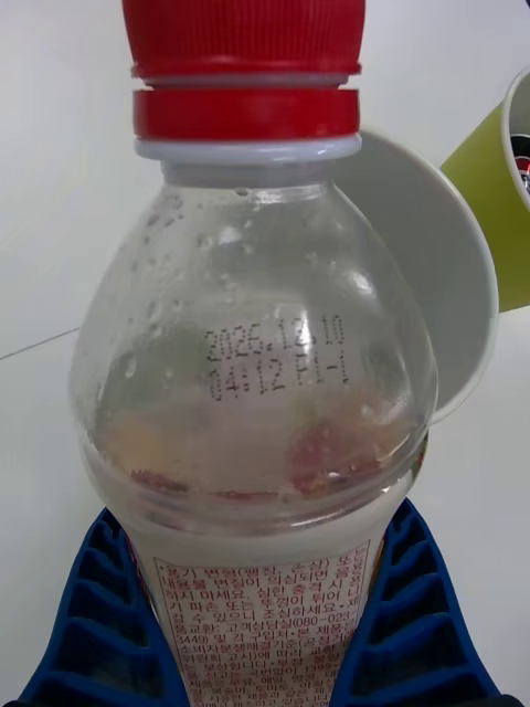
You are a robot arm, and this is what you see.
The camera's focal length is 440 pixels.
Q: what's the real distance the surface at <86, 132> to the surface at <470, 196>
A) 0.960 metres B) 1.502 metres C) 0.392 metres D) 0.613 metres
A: C) 0.392 metres
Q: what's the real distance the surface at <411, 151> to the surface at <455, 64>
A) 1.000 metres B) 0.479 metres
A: B) 0.479 metres
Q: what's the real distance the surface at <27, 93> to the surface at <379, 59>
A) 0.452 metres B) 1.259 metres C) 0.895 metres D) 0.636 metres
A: A) 0.452 metres
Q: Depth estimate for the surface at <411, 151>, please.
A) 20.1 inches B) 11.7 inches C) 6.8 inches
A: B) 11.7 inches
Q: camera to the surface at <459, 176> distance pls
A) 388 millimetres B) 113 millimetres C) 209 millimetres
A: A) 388 millimetres
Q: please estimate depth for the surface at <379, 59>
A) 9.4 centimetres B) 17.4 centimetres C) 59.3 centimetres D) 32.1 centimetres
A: C) 59.3 centimetres
